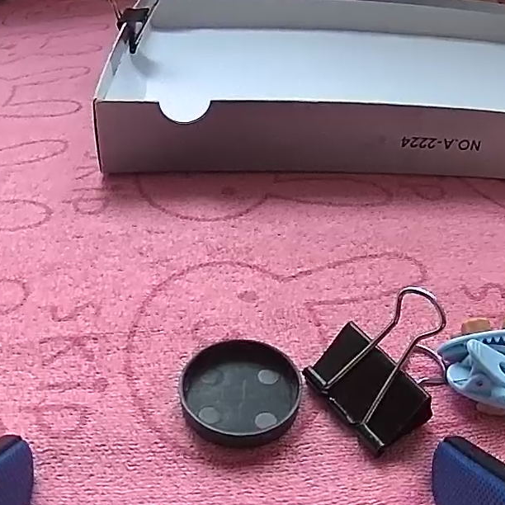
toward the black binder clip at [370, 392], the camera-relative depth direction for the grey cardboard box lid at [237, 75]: closer
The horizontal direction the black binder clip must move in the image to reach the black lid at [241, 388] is left.
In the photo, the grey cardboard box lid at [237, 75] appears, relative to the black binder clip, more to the left.
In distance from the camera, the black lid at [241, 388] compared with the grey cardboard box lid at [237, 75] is closer.
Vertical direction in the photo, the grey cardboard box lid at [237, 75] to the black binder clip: down.
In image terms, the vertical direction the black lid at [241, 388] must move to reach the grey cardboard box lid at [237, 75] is up.
